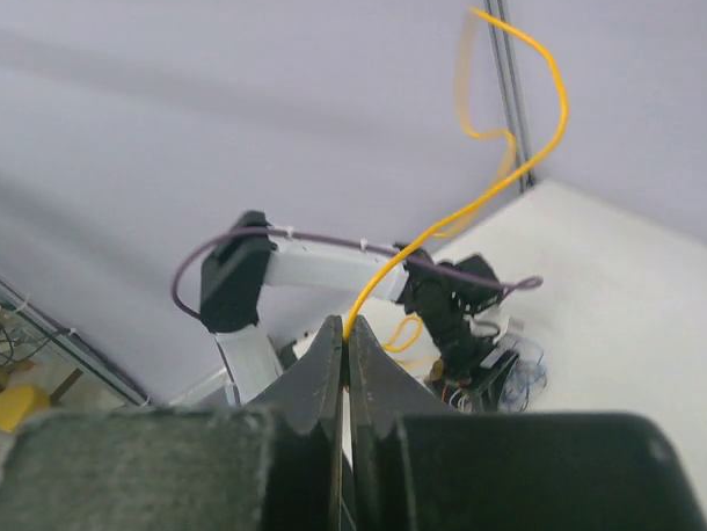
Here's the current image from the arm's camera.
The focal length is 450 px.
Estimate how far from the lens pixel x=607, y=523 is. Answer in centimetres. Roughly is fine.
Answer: 3
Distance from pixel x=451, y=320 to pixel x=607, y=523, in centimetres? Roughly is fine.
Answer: 62
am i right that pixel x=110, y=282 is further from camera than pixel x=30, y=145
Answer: Yes
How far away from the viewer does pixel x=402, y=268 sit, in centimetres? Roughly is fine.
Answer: 58
